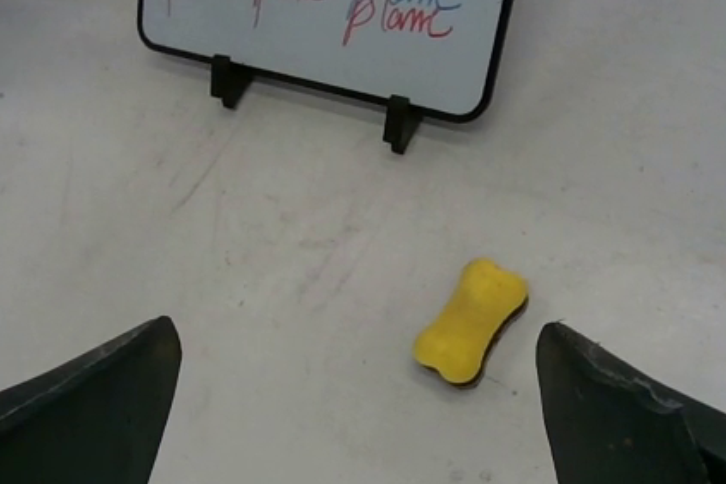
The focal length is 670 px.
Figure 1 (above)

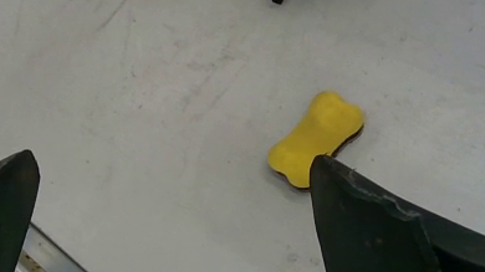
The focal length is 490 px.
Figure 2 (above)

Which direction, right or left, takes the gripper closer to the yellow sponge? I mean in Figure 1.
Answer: Right
